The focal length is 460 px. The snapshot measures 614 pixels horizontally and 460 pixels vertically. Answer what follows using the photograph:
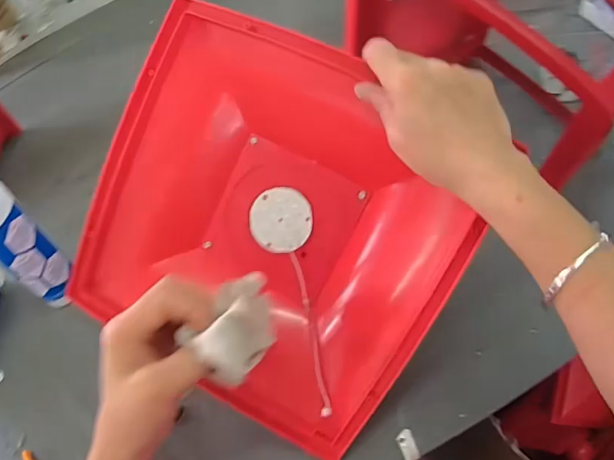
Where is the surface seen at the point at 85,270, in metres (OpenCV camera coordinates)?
(-0.206, 0.033, 0.388)

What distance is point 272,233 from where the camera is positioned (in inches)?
15.84

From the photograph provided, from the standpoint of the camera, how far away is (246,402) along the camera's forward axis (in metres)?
0.358

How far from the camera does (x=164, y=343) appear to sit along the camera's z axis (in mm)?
283

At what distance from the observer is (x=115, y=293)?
419mm

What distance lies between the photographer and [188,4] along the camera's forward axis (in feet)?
1.109

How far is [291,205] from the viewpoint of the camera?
1.302ft

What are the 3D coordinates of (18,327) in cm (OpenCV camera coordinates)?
(-36.5, 11.3, 48.6)

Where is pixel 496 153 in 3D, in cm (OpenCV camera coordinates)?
(11.3, -4.9, 25.5)

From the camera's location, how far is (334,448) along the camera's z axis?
0.349 m

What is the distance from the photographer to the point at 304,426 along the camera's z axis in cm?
35.9

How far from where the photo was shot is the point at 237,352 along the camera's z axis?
25.8 cm
